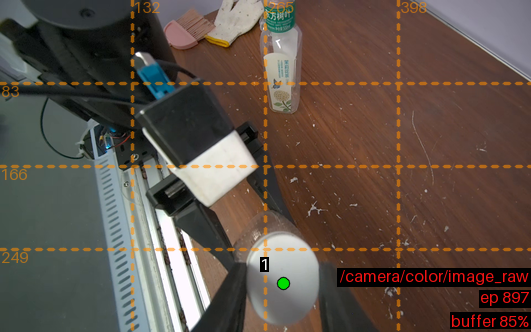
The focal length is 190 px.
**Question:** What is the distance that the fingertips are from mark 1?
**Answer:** 0.7 centimetres.

